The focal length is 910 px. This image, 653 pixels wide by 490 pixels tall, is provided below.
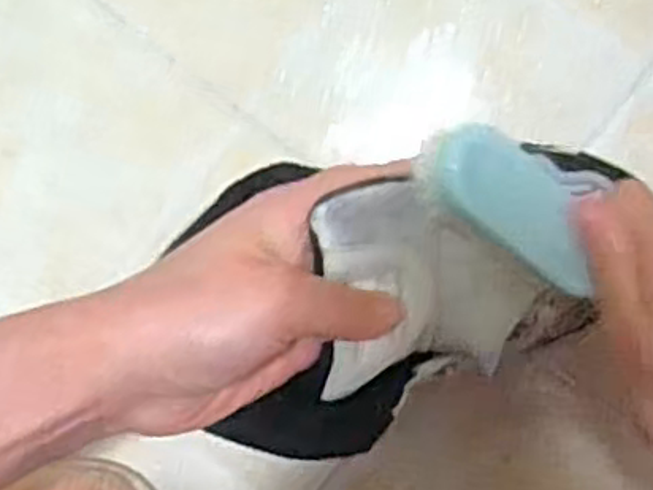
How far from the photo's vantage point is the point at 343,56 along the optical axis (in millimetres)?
480

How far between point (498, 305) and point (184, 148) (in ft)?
0.685

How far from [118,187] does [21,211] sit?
2.01 inches

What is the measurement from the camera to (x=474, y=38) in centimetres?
47.5

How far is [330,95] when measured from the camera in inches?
19.01

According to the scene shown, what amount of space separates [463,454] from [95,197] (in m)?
0.240

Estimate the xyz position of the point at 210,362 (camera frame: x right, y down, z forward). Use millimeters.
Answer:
(-36, 36, 299)

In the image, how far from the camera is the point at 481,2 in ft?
1.552

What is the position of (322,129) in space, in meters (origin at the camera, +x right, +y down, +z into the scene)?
(-0.002, -0.062, 0.484)

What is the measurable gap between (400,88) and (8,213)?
0.216 m

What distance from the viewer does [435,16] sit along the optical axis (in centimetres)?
47.6

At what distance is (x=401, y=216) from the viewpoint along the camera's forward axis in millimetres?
330

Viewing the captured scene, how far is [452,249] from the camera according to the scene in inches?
13.71

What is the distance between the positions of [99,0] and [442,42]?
0.184 metres

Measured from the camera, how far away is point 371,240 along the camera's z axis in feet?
1.077

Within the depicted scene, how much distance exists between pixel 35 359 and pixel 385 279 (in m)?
0.121

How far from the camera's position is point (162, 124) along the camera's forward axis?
49.3 cm

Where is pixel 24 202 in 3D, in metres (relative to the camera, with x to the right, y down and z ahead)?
(-0.157, -0.024, 0.499)
